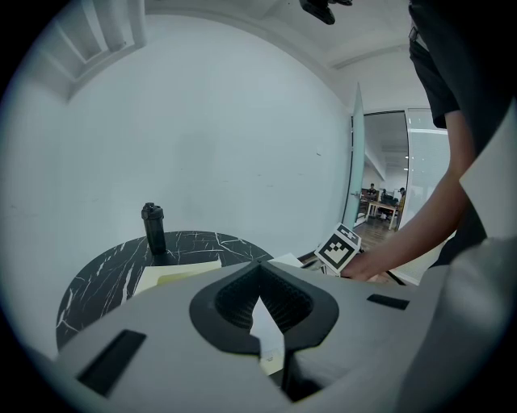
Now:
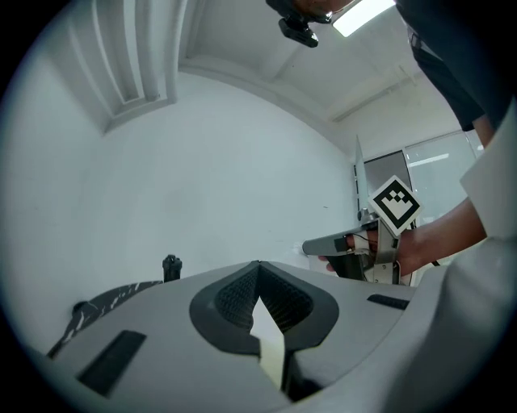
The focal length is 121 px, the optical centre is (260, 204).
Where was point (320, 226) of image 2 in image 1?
[313, 174]
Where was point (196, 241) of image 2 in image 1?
[181, 191]
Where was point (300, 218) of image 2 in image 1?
[293, 163]
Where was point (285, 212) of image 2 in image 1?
[277, 156]
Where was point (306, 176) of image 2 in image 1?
[300, 119]
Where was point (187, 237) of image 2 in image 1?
[170, 188]
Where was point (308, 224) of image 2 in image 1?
[300, 171]
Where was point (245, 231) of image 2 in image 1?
[234, 176]
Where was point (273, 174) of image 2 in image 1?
[263, 113]
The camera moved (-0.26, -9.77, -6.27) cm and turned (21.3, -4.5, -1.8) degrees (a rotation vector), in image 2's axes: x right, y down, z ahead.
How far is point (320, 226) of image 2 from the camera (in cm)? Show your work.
In image 1: (313, 174)
Lens distortion: small
Without the rotation = (313, 174) rotated by (-21.3, 4.5, 1.8) degrees = (324, 221)
Disparity in y = 221 - 226 = -5 px, too small to triangulate
Depth by eye ≈ 138.3 cm
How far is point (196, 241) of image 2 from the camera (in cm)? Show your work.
In image 1: (181, 191)
Lens distortion: too large to triangulate
Depth by eye ≈ 79.7 cm
